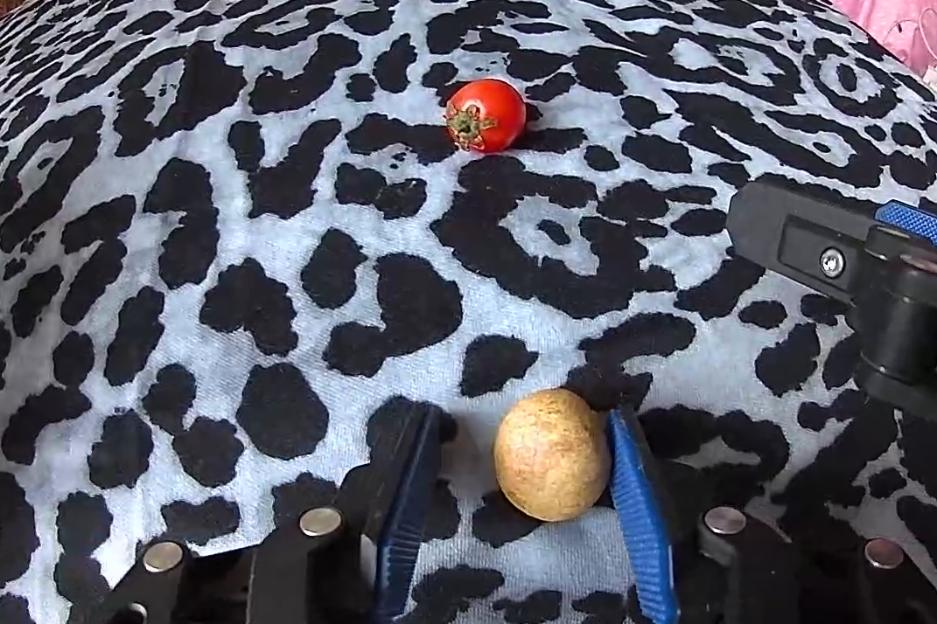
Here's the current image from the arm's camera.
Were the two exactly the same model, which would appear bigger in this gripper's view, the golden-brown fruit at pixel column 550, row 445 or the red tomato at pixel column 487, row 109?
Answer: the golden-brown fruit
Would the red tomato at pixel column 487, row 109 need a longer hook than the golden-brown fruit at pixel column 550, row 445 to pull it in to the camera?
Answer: yes
